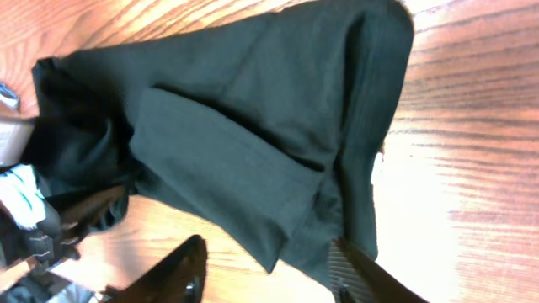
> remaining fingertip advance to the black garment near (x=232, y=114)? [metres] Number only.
0.129
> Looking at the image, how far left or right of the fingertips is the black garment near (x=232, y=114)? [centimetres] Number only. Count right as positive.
-2.7
